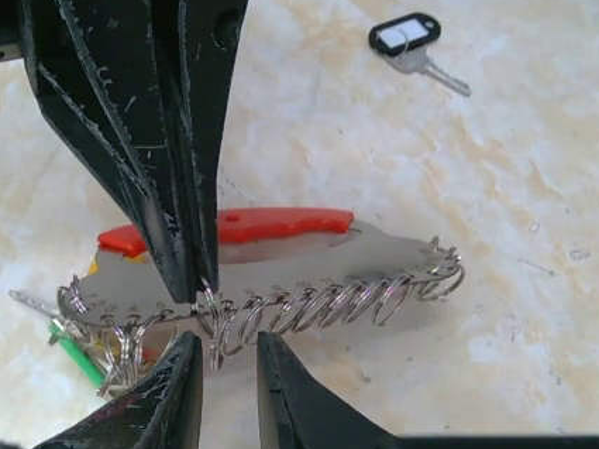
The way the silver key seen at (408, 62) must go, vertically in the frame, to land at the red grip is down.
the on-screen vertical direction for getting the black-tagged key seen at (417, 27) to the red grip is down
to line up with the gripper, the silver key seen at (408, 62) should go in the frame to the left.
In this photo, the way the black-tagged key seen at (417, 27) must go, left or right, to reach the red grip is left.
